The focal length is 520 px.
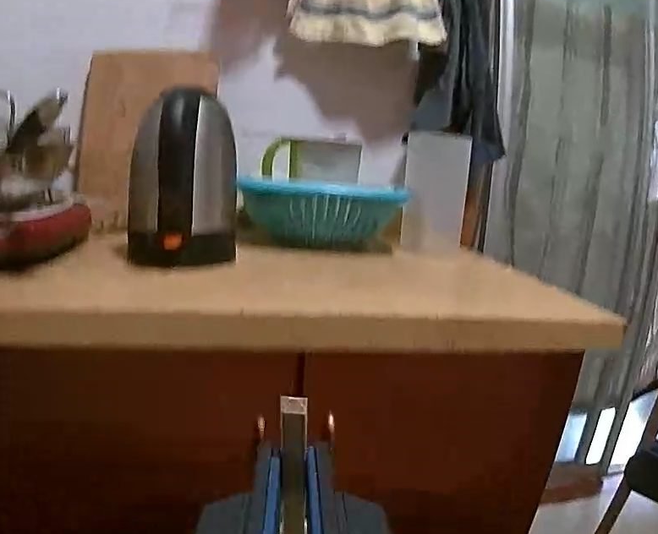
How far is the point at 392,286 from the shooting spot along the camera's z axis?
2.095 feet

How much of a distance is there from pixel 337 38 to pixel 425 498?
31.63 inches

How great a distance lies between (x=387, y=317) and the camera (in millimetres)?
512

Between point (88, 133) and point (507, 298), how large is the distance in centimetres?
78.7

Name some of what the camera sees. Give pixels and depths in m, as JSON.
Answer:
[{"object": "teal colander", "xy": [322, 213], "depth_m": 0.788}, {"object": "wooden counter", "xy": [211, 302], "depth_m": 0.506}, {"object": "kettle", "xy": [183, 179], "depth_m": 0.598}]

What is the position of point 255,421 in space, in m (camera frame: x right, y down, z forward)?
(-0.076, 0.160, 0.523)

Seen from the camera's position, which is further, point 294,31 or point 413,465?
point 294,31

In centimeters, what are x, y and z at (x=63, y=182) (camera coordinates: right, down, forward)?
(-51.5, -17.8, 92.6)

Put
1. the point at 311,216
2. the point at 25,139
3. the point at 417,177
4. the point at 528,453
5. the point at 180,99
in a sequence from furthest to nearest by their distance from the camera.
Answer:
the point at 417,177, the point at 311,216, the point at 528,453, the point at 180,99, the point at 25,139

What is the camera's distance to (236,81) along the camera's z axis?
0.985 meters

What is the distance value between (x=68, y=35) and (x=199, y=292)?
28.57 inches

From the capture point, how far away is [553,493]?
4.863 feet

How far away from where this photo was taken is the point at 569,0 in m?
1.374

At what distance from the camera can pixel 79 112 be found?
0.923 m

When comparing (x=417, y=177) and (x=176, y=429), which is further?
(x=417, y=177)

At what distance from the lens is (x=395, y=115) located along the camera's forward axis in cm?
106.7

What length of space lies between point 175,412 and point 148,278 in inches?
6.44

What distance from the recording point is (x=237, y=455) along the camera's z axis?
20.75 inches
